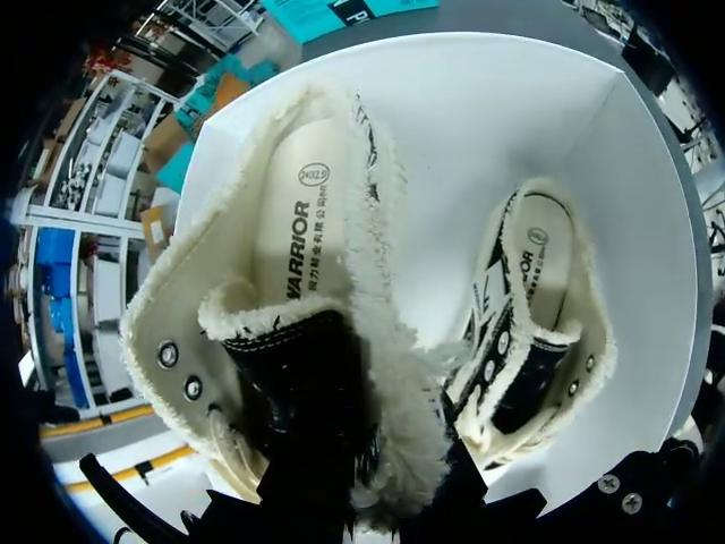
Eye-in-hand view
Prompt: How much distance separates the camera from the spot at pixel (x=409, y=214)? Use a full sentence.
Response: In this image, the depth of the spot at pixel (x=409, y=214) is roughly 20.8 centimeters.

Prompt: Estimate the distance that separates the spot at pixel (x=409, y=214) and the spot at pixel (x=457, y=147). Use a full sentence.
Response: The direct distance between the spot at pixel (x=409, y=214) and the spot at pixel (x=457, y=147) works out to 7.7 centimeters.

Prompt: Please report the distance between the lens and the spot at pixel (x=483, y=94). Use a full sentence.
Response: Measured from the camera, the spot at pixel (x=483, y=94) is 12.1 centimeters away.

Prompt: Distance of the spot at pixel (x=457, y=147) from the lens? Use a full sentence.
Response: The z-distance from the camera to the spot at pixel (x=457, y=147) is 17.9 centimeters.

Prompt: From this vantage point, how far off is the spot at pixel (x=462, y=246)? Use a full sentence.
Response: Looking through the camera, the spot at pixel (x=462, y=246) is about 19.3 centimeters away.

